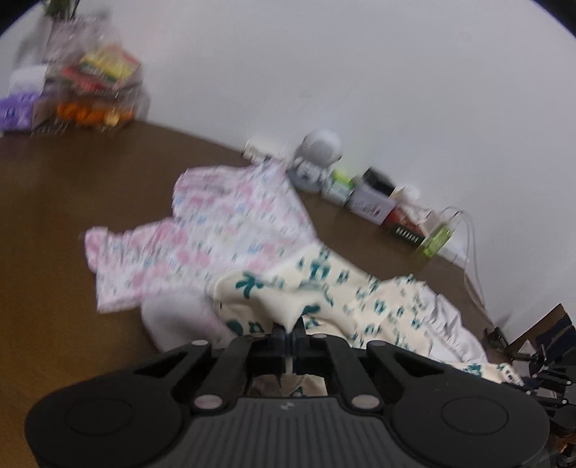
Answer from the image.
Work out how far pixel <154, 290> is from the camera's viewpoint. Use inches. Answer in JSON.
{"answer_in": 8.0}

Determine whether pixel <148, 305> or pixel <477, 388> is closer to the camera. Answer in JSON.
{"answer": "pixel <477, 388>"}

Please compare pixel <305, 400> and pixel <60, 266> and say which is nearer to the camera. Answer in JSON.
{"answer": "pixel <305, 400>"}

How far off is pixel <235, 377> from whoever took this picture? Use inches. Answer in JSON.
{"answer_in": 2.8}

Check: pixel <447, 262> nearer than 10 in to camera? Answer in JSON.
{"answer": false}

How far is pixel <154, 290> away from pixel <148, 305>? Use inches. Answer in JSON.
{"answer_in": 0.5}

distance pixel <477, 388> and pixel <60, 266>
Use inches. Answer in JSON.
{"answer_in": 12.6}

What distance is there between pixel <447, 262> and pixel <305, 400>? Use inches. Answer in JSON.
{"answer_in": 28.8}

